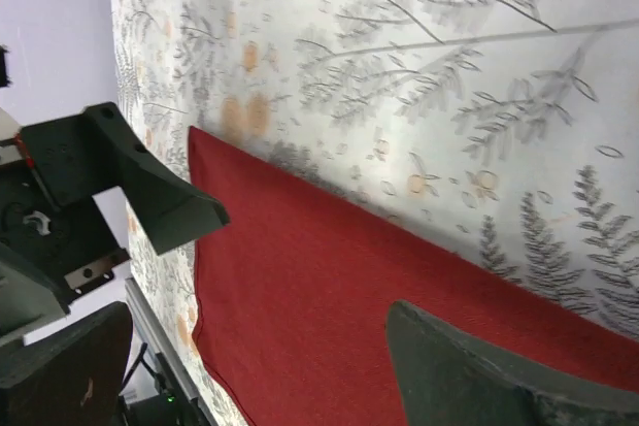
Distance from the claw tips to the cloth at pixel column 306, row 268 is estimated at 13.1 centimeters.
